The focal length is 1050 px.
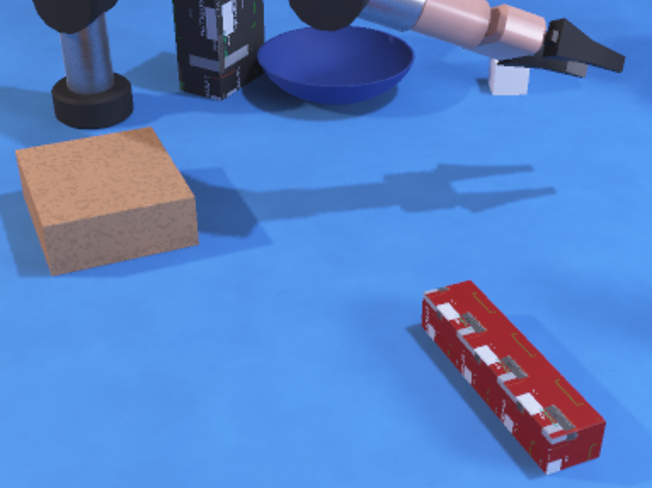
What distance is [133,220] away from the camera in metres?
0.903

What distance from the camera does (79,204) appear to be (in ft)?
2.962

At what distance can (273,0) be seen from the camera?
147.1 cm

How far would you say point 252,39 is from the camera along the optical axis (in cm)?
122.0

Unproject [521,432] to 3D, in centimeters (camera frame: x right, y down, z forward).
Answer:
(13.6, 13.1, 72.0)

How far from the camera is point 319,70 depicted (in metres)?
1.258

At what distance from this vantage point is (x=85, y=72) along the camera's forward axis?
1116mm

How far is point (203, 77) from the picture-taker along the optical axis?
1.192 metres

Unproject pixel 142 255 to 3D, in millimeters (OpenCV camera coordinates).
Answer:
(-162, 11, 925)

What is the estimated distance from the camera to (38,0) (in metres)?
1.073

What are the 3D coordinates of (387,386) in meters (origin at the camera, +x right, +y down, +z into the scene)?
(0.046, 0.107, 0.778)

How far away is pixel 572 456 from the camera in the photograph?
2.301 ft
